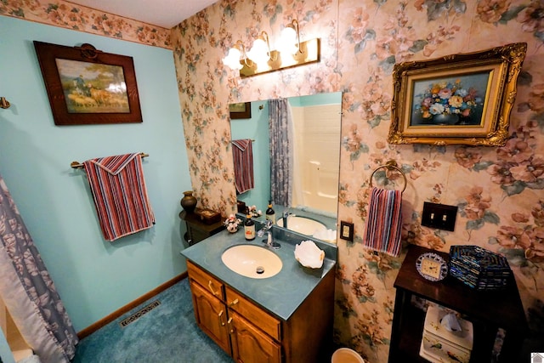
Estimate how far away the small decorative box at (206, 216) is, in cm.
199.4
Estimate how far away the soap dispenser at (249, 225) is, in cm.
168.9
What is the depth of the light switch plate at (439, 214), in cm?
102.0
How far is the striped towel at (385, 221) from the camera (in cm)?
108.7
